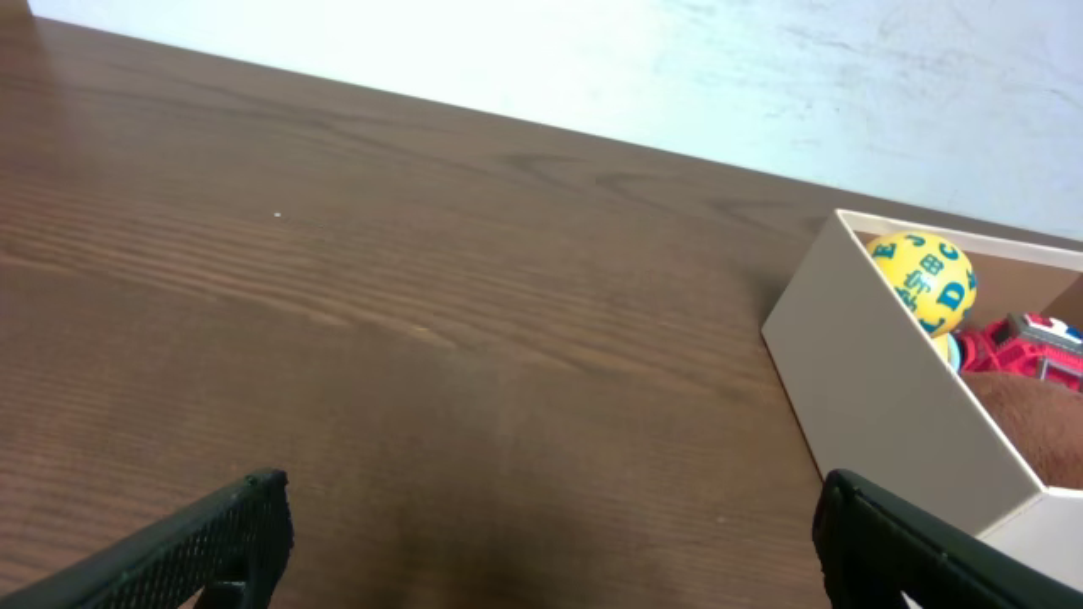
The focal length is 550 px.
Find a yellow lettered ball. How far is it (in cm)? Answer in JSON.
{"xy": [926, 269], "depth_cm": 28.5}
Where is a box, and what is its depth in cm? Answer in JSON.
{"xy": [897, 423], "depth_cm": 24.8}
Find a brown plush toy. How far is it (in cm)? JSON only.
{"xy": [1036, 408], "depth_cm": 24.9}
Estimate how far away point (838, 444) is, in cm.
28.9
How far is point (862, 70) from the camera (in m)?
0.53
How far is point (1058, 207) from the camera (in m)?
0.60
